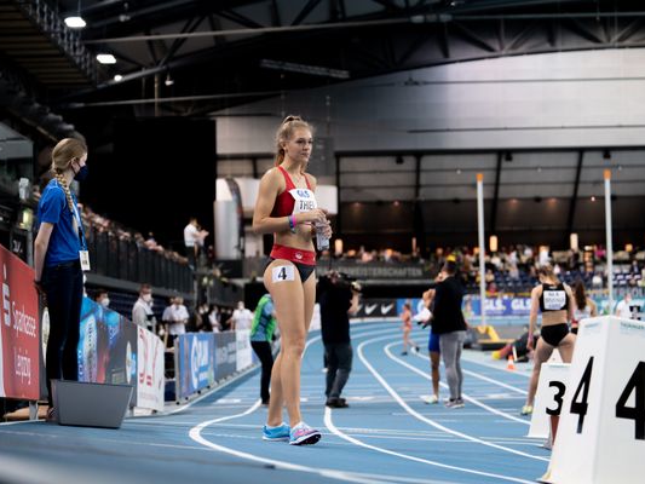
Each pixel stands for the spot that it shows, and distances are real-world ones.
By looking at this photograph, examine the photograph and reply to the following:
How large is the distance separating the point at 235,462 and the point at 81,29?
30.6m

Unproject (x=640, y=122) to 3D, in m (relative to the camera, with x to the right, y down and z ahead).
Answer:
(16.04, -6.01, 54.22)

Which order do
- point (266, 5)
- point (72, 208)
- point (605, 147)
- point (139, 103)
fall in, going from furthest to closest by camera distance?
point (605, 147) > point (139, 103) > point (266, 5) > point (72, 208)

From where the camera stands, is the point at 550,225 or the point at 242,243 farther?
the point at 550,225

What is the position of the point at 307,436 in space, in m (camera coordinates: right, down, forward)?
(-0.08, 1.04, 5.74)

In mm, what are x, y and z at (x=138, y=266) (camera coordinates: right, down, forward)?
(-4781, 645, 27977)

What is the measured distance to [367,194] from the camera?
197ft

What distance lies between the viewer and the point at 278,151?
6.18m

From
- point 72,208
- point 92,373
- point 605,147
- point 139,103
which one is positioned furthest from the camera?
point 605,147

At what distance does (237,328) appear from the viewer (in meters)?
29.5

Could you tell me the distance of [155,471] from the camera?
121 inches

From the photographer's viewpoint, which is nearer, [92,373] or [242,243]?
[92,373]

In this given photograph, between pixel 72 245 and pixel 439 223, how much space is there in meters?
56.5

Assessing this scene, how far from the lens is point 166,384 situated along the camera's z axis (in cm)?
1636

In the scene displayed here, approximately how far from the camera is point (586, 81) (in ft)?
177

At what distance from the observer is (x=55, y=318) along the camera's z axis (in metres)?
6.13

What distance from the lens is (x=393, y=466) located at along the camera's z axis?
15.5ft

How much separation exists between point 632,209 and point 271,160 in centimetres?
2089

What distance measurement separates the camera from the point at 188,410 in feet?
47.6

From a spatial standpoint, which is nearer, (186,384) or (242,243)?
(186,384)

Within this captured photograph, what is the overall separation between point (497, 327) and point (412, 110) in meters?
20.8

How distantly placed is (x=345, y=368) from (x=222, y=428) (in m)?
6.89

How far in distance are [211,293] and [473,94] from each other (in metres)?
21.5
